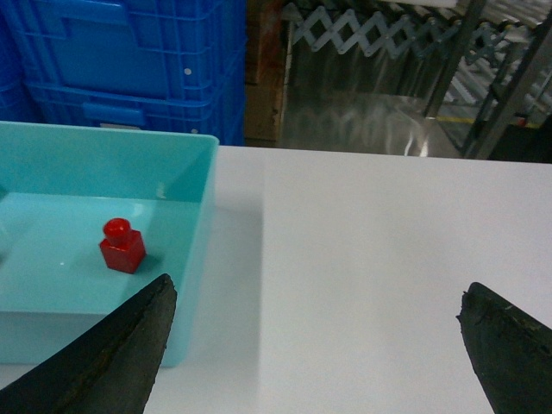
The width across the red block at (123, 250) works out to 42 millimetres.
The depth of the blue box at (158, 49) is 523 millimetres.
